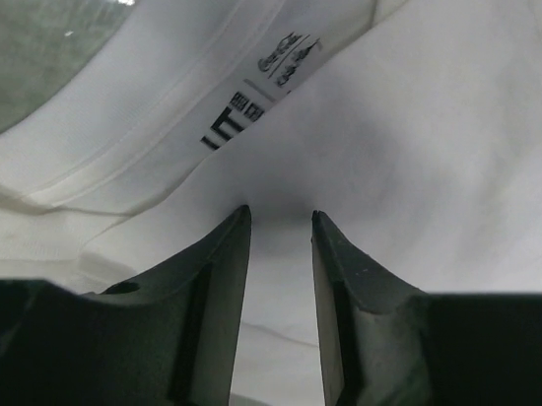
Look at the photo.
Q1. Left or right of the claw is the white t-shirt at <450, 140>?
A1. With respect to the fingers, the white t-shirt at <450, 140> is located on the right.

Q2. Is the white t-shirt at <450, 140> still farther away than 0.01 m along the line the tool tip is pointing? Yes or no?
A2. Yes.

